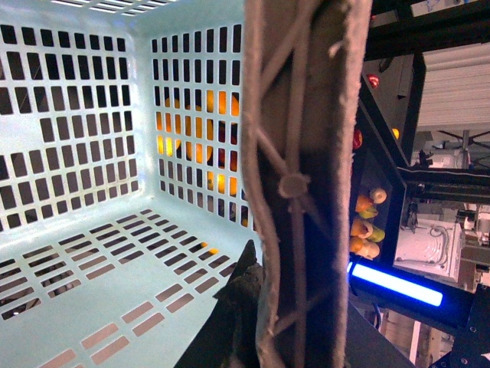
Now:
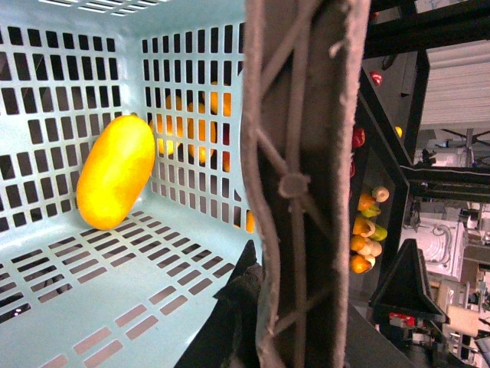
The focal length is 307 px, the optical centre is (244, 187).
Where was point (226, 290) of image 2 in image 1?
on the gripper
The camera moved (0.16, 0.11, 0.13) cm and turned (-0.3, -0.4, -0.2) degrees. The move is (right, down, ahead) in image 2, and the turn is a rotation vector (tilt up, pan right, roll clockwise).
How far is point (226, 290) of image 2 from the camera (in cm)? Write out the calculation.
In image 1: it moves with the camera, so can't triangulate
Depth ≈ 8.1 cm
